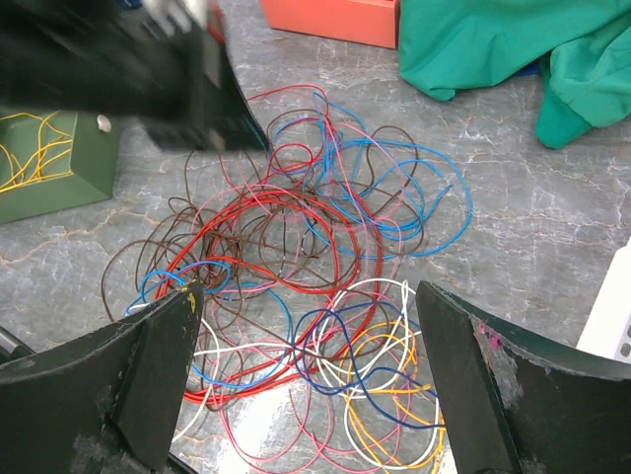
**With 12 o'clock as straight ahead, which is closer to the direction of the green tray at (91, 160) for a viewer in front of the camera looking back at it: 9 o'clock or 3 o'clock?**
3 o'clock

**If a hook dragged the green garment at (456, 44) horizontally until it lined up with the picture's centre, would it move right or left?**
left

